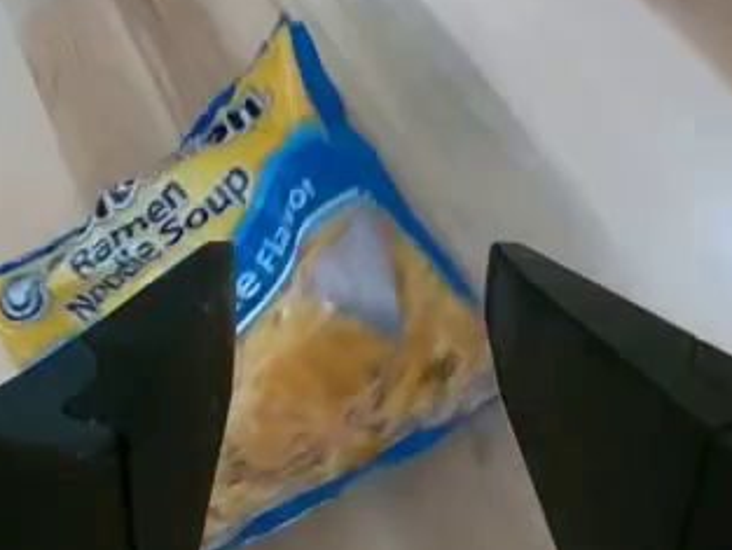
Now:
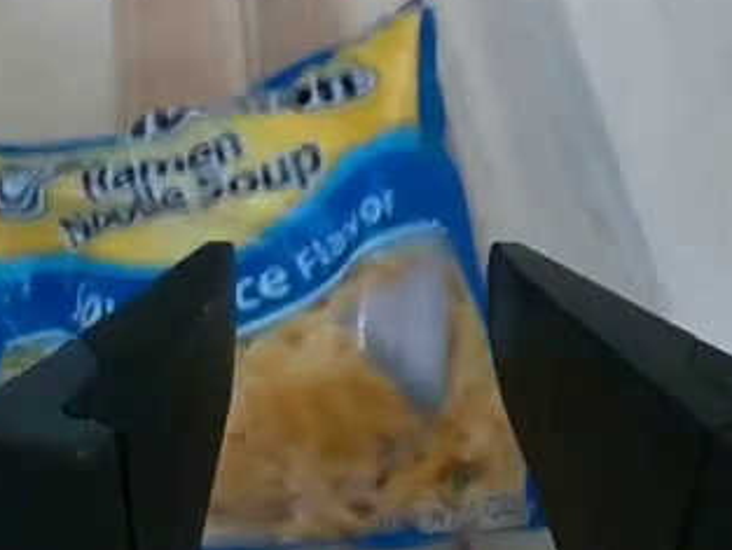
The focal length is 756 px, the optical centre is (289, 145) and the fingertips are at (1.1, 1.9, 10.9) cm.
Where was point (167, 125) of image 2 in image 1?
[122, 197]
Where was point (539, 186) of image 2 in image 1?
[437, 128]
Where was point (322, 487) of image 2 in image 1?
[340, 422]
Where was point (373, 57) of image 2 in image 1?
[262, 79]
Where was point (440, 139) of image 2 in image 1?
[345, 122]
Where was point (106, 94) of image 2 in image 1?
[68, 191]
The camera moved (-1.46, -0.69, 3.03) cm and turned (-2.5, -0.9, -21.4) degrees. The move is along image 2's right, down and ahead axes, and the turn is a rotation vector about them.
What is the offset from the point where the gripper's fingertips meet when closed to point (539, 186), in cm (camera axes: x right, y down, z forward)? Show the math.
In image 1: (437, 128)
Lens distortion: small
Without the rotation = (437, 128) rotated by (2.5, 0.9, 21.4) degrees = (451, 153)
Disparity in x = 451 − 539 = -88 px
Pixels from centre = 451 − 289 = 162 px
Depth = (focal length × move right − pixels from centre × move ahead) / disparity = (756 × (-1.46) − 162 × 3.03) / (-88) = (-1103.76 − 490.86) / (-88) = -1594.62 / (-88) = 18.1 cm
Right of the camera = (x − centre x) × depth / focal length = (539 − 289) × 18.1 / 756 = 6.0 cm
Down from the camera = (y − centre y) × depth / focal length = (186 − 145) × 18.1 / 756 = 1.0 cm
Offset = (right, down, depth) − fingertips = (6.0, 1.0, 18.1) − (1.1, 1.9, 10.9) = (4.9, -0.9, 7.2) cm
Is that point where the fingertips would close? no
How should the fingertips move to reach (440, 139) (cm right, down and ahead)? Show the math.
In image 1: (345, 122)
Lens distortion: small
Without the rotation = (345, 122) rotated by (2.5, 0.9, 21.4) degrees = (367, 114)
Disparity in x = 367 − 440 = -73 px
Pixels from centre = 367 − 289 = 78 px
Depth = (focal length × move right − pixels from centre × move ahead) / disparity = (756 × (-1.46) − 78 × 3.03) / (-73) = (-1103.76 − 236.34) / (-73) = -1340.1 / (-73) = 18.4 cm
Right of the camera = (x − centre x) × depth / focal length = (440 − 289) × 18.4 / 756 = 3.7 cm
Down from the camera = (y − centre y) × depth / focal length = (139 − 145) × 18.4 / 756 = -0.1 cm
Offset = (right, down, depth) − fingertips = (3.7, -0.1, 18.4) − (1.1, 1.9, 10.9) = (2.6, -2.0, 7.5) cm
Is that point where the fingertips would close? no
